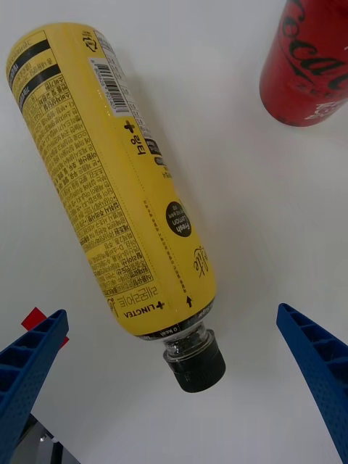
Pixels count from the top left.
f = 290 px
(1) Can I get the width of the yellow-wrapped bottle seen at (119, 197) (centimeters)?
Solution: Something like 5.6 cm.
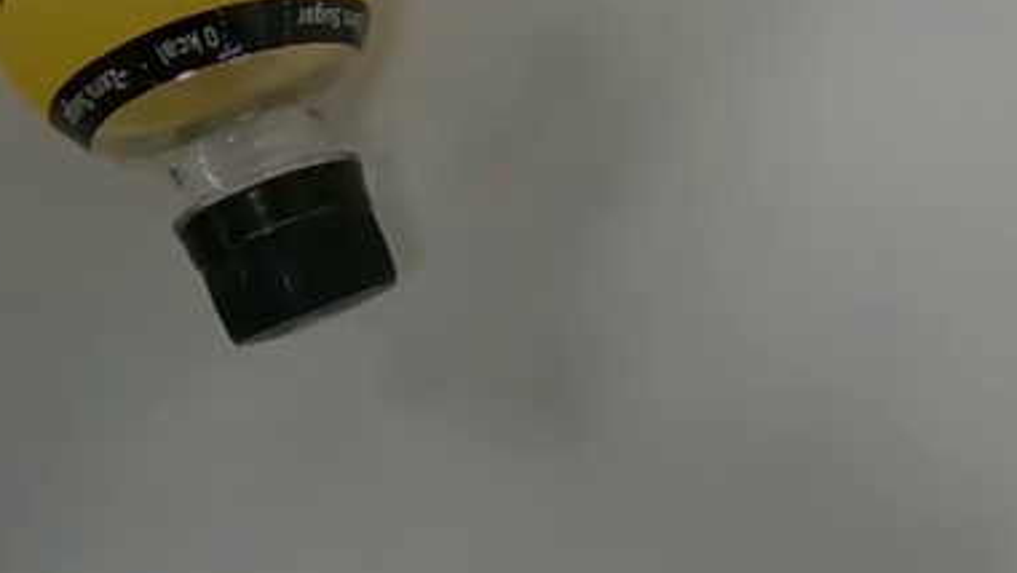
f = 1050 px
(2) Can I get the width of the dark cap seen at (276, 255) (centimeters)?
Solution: Something like 2.8 cm.
